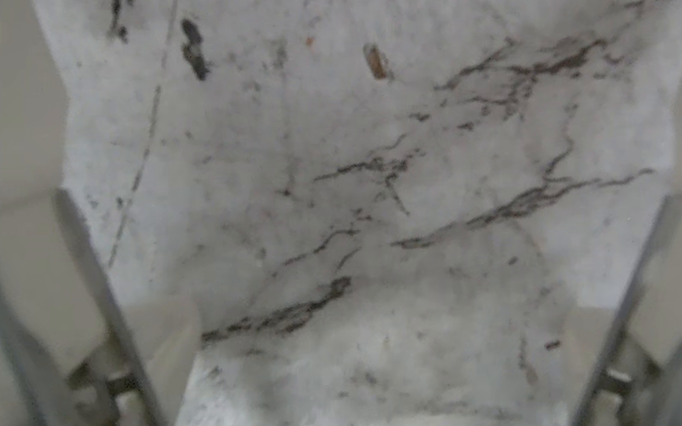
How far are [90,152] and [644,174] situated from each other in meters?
0.098

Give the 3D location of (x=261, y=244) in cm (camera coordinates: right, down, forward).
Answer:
(-1.4, 0.5, 9.1)

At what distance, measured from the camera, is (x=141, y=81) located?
3.34 inches

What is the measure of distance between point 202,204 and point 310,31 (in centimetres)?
3.4

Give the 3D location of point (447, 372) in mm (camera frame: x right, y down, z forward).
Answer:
(21, 28, 97)

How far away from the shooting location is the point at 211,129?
0.086m

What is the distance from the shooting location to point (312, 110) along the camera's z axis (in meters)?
0.085

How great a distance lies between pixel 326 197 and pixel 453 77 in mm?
29

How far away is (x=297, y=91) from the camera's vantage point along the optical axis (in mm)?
85

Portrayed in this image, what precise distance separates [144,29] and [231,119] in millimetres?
19

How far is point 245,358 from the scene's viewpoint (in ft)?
0.316

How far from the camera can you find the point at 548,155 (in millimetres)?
86

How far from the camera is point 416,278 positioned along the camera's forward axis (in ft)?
0.302

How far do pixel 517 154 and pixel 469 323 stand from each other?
31 millimetres

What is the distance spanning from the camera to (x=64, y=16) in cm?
8.2

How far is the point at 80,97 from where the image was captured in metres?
0.085

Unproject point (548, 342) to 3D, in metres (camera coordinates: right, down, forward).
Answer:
(0.040, 0.023, 0.095)

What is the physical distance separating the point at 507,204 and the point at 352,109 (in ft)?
0.106
